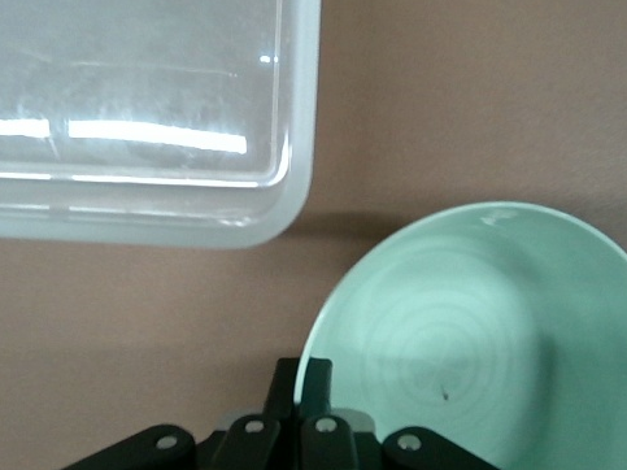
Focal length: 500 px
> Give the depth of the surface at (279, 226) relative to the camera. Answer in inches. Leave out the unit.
7.7
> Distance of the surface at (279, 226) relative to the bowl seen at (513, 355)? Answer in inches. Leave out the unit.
4.0
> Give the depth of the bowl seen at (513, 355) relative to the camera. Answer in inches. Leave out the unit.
7.3
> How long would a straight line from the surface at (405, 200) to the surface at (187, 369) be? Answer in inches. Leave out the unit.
4.3
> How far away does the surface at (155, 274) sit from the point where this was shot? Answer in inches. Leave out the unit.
7.8
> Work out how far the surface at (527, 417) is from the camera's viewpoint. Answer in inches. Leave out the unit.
7.3
